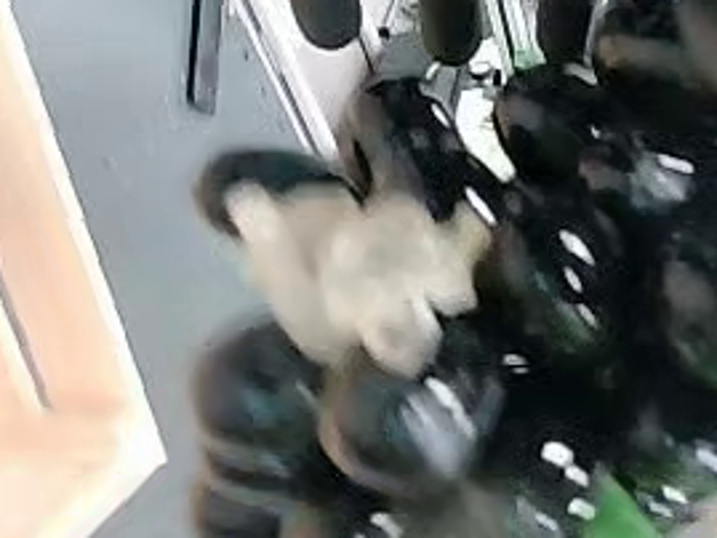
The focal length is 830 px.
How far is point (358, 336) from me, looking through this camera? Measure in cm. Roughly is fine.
Approx. 11 centimetres
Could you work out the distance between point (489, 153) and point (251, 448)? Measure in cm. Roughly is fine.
Approx. 6 centimetres
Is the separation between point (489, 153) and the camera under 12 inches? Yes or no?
Yes
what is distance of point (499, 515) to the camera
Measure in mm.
Approx. 107 millimetres
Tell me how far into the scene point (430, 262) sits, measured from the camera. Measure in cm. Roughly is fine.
Approx. 11 centimetres
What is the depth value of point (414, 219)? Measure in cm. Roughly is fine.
Approx. 12 centimetres
